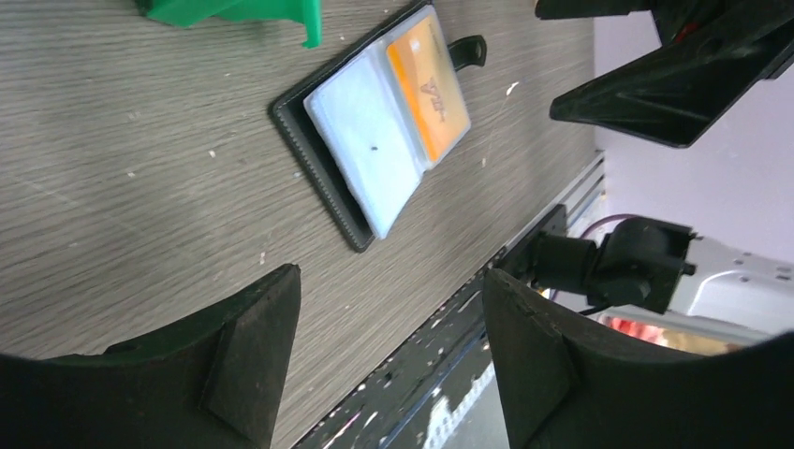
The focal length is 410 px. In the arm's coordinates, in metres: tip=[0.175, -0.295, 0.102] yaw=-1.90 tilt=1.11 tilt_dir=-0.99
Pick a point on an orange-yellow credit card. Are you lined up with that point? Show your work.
Orange-yellow credit card: at (418, 53)
Going straight down, the gripper lands at: (255, 252)
Gap right in the picture: about 0.109 m
Gap up in the picture: about 0.121 m
Picture right, in the arm's axes = (cos(yaw), sin(yaw)) = (cos(-1.90), sin(-1.90)) = (-0.323, -0.946)
Picture up, in the arm's axes = (-sin(yaw), cos(yaw)) = (0.946, -0.323)
Move = gap right * picture right + gap up * picture up = 0.109 * (-0.323, -0.946) + 0.121 * (0.946, -0.323) = (0.079, -0.142) m
Goal = tip + move = (0.175, -0.295) + (0.079, -0.142) = (0.254, -0.437) m
Length of the move = sqrt(0.079^2 + (-0.142)^2) = 0.162 m
Lined up (within 0.02 m)? 0.162 >= 0.02, so no
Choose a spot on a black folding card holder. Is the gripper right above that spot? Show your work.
Black folding card holder: at (467, 49)
Going straight down, the gripper lands at: (255, 252)
Gap right in the picture: about 0.160 m
Gap up in the picture: about 0.136 m
Picture right, in the arm's axes = (cos(yaw), sin(yaw)) = (cos(-1.90), sin(-1.90)) = (-0.323, -0.946)
Picture up, in the arm's axes = (-sin(yaw), cos(yaw)) = (0.946, -0.323)
Move = gap right * picture right + gap up * picture up = 0.160 * (-0.323, -0.946) + 0.136 * (0.946, -0.323) = (0.077, -0.195) m
Goal = tip + move = (0.175, -0.295) + (0.077, -0.195) = (0.252, -0.490) m
Length of the move = sqrt(0.077^2 + (-0.195)^2) = 0.210 m
Lined up (within 0.02 m)? 0.210 >= 0.02, so no
